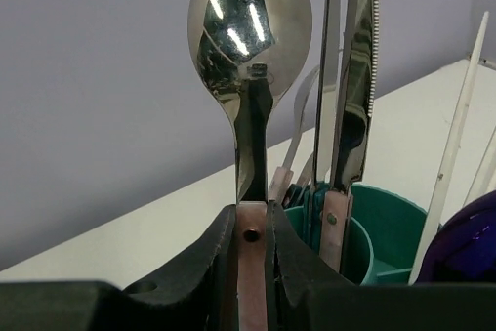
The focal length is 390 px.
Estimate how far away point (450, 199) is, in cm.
32.0
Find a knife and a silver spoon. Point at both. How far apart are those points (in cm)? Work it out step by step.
Knife: at (357, 83), depth ≈ 15.1 cm
Silver spoon: at (249, 20), depth ≈ 13.0 cm
Difference across the image ≈ 4.5 cm
Depth difference = 15.1 - 13.0 = 2.1 cm
Total distance = sqrt(difference across the image^2 + depth difference^2) = sqrt(4.5^2 + 2.1^2) = 5.0 cm
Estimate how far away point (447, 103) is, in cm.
42.8
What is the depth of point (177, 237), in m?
0.367
